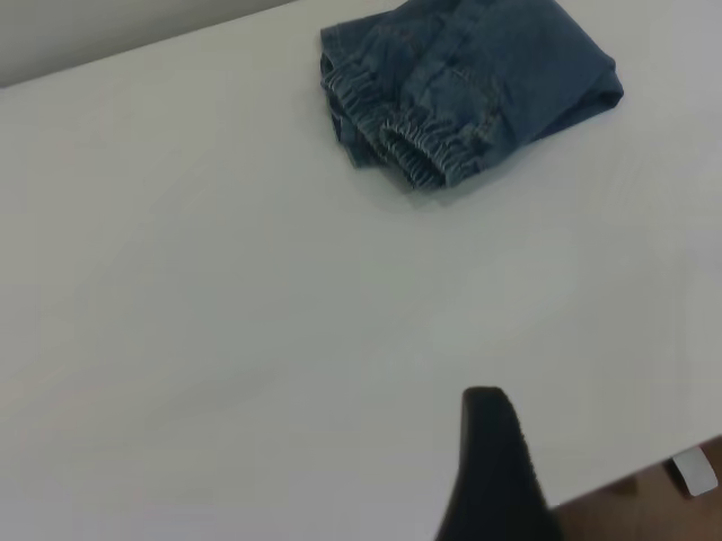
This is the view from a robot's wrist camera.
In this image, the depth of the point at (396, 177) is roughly 63 cm.
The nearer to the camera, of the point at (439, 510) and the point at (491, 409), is the point at (491, 409).
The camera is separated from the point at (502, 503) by 9 cm.
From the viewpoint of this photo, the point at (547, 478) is 52 cm away.
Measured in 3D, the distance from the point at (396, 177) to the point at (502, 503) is 56 cm.
